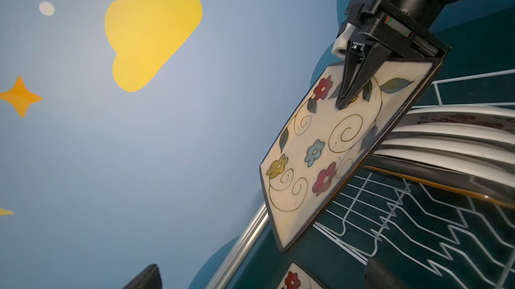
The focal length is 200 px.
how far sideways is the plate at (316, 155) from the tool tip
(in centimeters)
right 7.6 cm

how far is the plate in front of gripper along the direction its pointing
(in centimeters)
17.1 cm

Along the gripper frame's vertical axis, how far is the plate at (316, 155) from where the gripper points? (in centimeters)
down 3.2 cm

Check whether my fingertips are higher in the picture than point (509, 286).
yes

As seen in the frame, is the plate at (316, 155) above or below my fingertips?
above

